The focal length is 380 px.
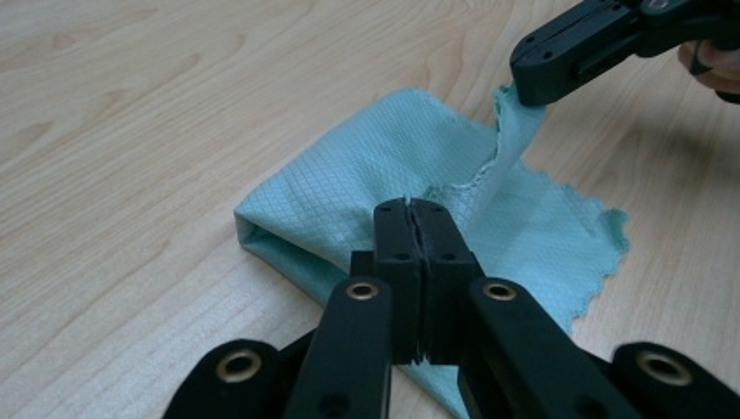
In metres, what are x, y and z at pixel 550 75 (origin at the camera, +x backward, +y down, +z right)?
(-0.138, -0.049, 0.066)

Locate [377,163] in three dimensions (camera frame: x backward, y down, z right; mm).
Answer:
(-133, -16, 3)

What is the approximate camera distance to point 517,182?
19.2 centimetres

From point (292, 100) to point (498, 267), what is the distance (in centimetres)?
13.9

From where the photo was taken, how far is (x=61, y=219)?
0.153m

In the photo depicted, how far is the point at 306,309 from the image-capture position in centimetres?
14.4

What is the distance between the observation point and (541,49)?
140 mm

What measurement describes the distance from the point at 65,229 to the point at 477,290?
0.163 m

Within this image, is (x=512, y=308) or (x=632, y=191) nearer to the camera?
(x=512, y=308)

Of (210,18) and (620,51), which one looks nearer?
(620,51)

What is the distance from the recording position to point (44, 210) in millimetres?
154

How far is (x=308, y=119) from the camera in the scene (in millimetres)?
203

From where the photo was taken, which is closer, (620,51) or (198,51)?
(620,51)

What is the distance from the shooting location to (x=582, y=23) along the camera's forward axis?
13.8 centimetres

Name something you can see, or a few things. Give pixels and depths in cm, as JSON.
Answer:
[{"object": "cloth", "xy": [349, 184], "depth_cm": 11.6}]

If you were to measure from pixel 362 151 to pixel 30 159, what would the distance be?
152mm

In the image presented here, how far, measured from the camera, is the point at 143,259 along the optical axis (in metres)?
0.147

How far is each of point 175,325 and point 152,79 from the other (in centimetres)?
14.3
